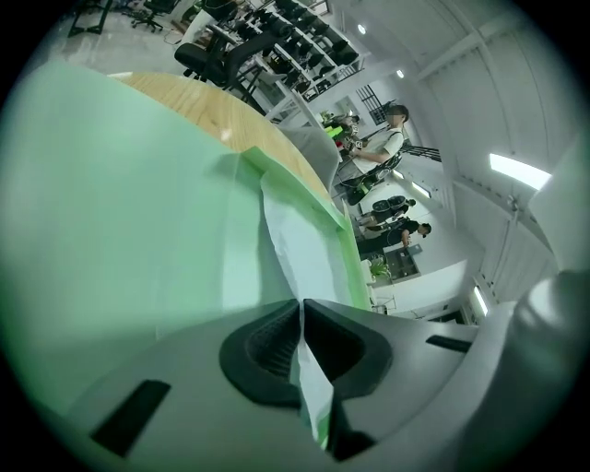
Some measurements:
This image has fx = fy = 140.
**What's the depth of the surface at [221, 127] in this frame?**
The camera sees the surface at [221, 127] at a depth of 5.5 inches.

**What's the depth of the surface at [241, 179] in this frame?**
The camera sees the surface at [241, 179] at a depth of 5.6 inches.

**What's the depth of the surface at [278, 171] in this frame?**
The camera sees the surface at [278, 171] at a depth of 5.8 inches.

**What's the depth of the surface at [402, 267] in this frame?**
The camera sees the surface at [402, 267] at a depth of 101.6 inches.

